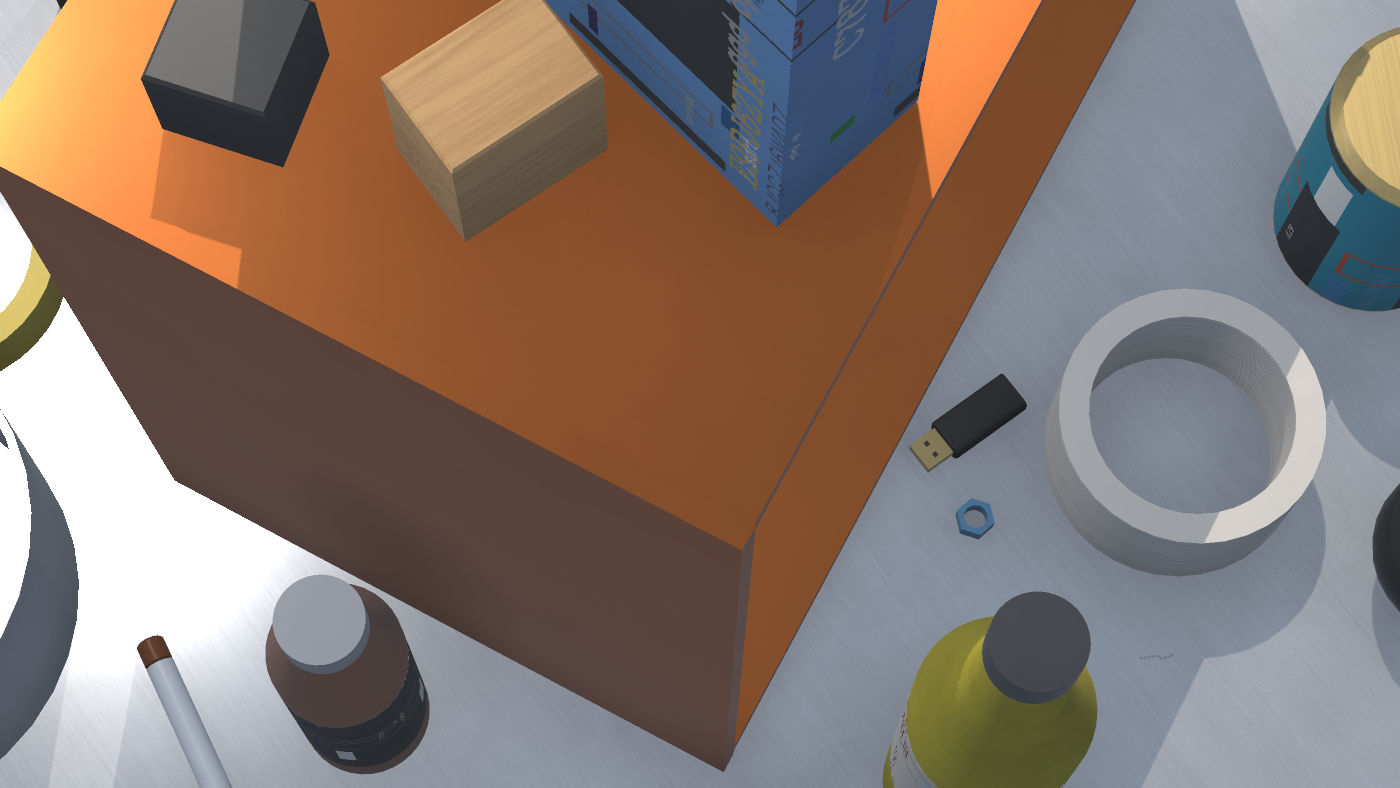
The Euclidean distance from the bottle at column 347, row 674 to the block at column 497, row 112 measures 26.8 cm.
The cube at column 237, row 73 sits 74.8 cm from the camera.
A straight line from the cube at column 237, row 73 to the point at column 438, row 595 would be 31.4 cm long.
